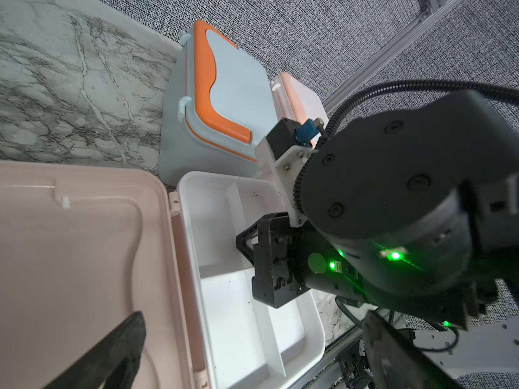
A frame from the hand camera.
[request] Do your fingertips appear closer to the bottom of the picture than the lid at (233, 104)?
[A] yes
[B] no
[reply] A
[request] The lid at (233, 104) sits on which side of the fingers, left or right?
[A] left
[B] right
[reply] A
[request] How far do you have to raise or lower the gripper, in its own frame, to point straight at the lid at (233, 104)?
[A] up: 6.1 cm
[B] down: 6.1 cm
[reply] A
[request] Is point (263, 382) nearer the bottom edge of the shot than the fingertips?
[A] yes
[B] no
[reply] A
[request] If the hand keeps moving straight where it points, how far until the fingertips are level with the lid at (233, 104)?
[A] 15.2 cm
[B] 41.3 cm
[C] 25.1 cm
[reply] C
